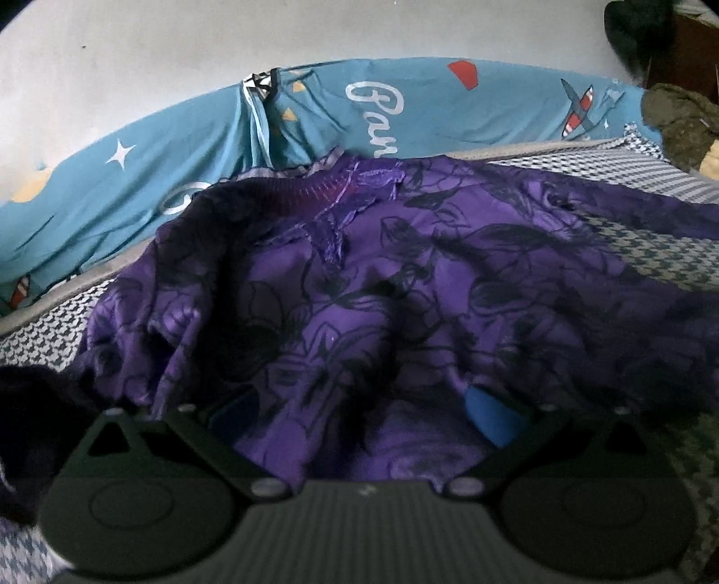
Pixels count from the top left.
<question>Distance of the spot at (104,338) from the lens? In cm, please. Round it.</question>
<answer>21cm, roughly.</answer>
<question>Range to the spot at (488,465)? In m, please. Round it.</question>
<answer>Approximately 0.07m.</answer>
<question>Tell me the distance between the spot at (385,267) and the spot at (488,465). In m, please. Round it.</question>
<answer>About 0.20m.</answer>
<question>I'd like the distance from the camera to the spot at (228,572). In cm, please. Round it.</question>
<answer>Roughly 4cm.</answer>
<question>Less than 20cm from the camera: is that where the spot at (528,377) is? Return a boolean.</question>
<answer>true</answer>
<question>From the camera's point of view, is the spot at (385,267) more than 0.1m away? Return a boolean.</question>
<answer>true</answer>
